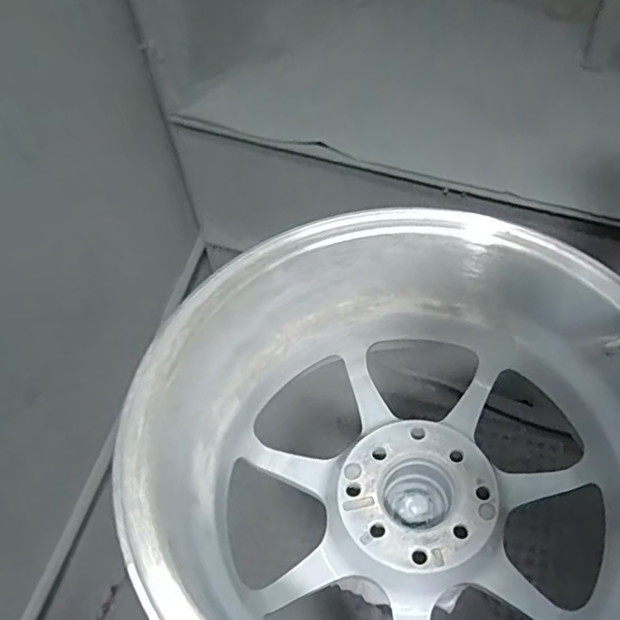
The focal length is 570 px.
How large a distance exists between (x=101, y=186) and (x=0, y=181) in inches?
6.58

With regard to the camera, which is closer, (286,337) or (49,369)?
(286,337)

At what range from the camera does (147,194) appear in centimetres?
112.2

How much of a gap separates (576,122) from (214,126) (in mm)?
770

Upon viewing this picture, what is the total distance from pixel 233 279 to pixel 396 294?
0.164 meters

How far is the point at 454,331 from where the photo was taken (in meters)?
0.556

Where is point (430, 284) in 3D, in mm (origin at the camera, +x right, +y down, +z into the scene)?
(116, -21, 532)

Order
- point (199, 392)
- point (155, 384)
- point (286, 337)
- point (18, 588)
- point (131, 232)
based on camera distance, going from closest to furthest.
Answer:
point (155, 384) → point (199, 392) → point (286, 337) → point (18, 588) → point (131, 232)

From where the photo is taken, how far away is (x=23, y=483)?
0.946 metres

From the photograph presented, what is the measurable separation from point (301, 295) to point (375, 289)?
0.238ft

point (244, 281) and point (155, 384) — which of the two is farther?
point (244, 281)

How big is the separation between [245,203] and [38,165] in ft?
1.306

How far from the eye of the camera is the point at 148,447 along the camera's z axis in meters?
0.375

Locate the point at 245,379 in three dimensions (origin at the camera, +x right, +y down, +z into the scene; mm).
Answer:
(-52, 63, 498)

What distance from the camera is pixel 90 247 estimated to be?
41.34 inches

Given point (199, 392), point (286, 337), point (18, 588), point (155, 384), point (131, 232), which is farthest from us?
point (131, 232)

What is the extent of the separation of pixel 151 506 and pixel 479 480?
0.898 feet

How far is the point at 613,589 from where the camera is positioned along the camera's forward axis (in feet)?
1.223

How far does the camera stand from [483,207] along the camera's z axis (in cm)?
103.2

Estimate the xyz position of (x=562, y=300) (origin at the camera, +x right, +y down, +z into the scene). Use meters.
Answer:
(0.221, -0.007, 0.470)

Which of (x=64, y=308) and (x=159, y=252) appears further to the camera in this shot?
(x=159, y=252)

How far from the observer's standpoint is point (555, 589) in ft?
4.121

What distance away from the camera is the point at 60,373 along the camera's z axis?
100.3cm
